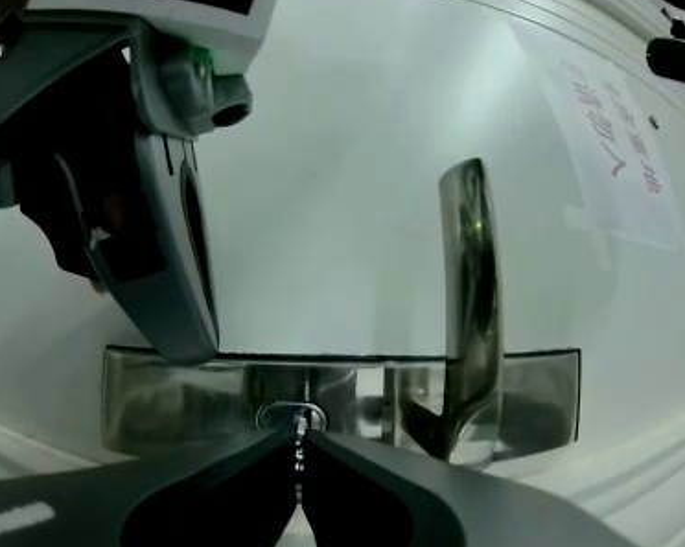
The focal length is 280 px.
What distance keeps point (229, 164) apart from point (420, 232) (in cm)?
14.1

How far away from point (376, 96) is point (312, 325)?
18.7 centimetres

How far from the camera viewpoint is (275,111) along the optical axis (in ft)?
0.64

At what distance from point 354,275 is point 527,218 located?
0.15m

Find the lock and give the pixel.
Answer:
(290, 420)

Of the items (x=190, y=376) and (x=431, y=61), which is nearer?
(x=190, y=376)

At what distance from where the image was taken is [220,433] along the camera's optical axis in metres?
0.14

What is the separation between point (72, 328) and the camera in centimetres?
13.9

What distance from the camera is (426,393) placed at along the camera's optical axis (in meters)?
0.15

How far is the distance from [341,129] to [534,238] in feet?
0.55

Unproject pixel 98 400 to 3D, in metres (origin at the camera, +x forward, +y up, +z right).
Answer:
(0.130, -0.082, -0.159)

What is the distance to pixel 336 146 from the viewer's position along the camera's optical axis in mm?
193

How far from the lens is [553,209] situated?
20.5 centimetres

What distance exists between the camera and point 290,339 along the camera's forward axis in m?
0.16

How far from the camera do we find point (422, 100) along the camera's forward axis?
0.21m

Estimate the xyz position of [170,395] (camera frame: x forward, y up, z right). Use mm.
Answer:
(138, -73, -103)

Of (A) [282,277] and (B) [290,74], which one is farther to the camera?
(B) [290,74]

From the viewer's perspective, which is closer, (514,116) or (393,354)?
(393,354)
